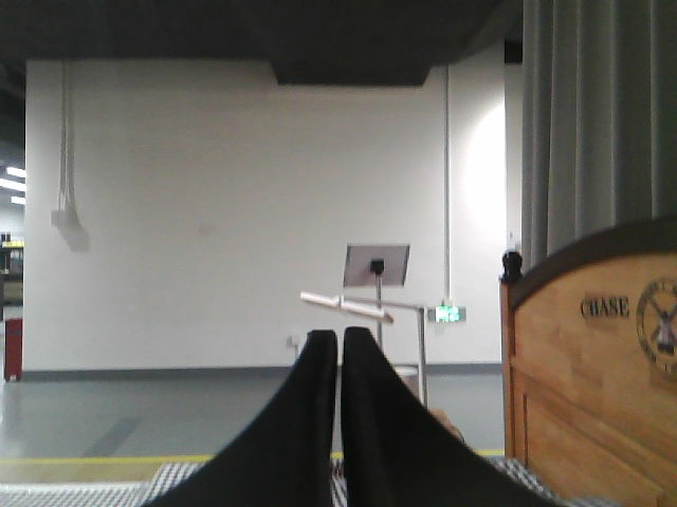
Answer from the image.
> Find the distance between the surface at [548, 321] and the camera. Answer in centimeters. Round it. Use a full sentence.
The camera's distance to the surface at [548, 321] comes out to 131 cm.
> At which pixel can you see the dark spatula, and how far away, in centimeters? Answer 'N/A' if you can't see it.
N/A
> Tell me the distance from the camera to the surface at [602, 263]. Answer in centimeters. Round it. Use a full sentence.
The camera sees the surface at [602, 263] at a depth of 107 cm.
